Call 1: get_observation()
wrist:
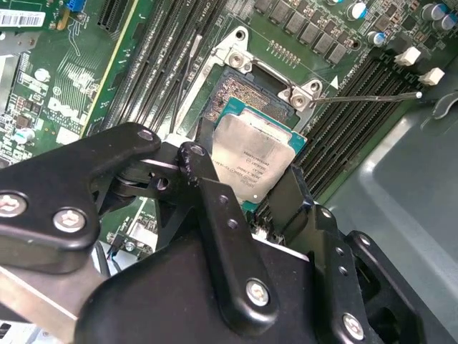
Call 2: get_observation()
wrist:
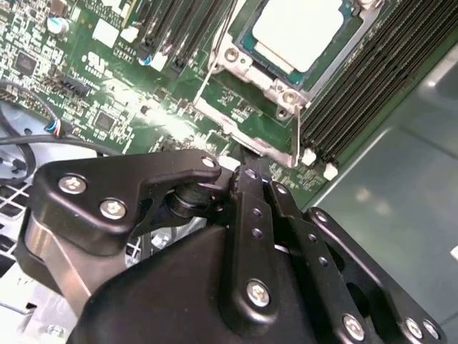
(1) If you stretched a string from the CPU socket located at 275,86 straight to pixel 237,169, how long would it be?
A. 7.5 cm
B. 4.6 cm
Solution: A.
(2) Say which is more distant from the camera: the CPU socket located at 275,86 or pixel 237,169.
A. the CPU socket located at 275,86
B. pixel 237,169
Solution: A.
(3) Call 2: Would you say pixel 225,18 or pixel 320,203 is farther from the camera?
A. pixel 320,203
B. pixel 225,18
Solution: A.
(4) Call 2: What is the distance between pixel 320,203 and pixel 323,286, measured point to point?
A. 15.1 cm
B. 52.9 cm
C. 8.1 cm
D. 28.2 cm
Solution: A.
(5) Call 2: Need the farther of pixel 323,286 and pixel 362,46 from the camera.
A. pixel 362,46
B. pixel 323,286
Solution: A.
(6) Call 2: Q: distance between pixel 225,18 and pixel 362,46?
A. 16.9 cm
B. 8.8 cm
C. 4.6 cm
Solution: B.
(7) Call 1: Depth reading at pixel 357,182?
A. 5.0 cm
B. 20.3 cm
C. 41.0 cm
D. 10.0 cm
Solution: B.
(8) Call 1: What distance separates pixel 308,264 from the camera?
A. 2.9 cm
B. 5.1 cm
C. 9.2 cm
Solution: C.
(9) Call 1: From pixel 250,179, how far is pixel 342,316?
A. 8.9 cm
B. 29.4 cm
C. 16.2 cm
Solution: A.
